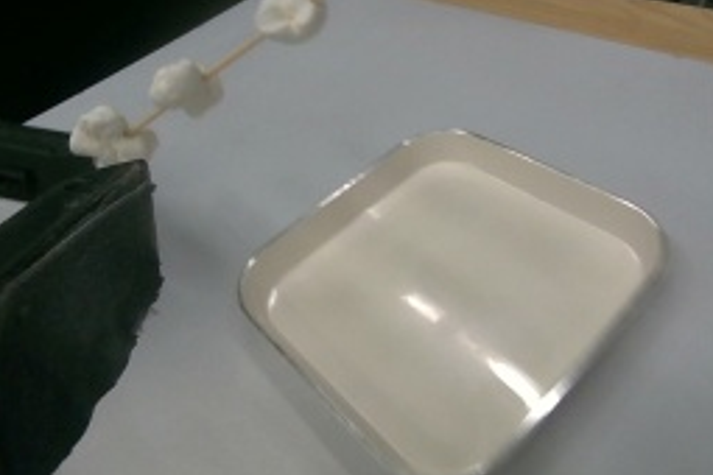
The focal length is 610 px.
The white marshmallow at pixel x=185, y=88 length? 2.2 centimetres
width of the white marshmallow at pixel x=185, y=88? 1.5 centimetres
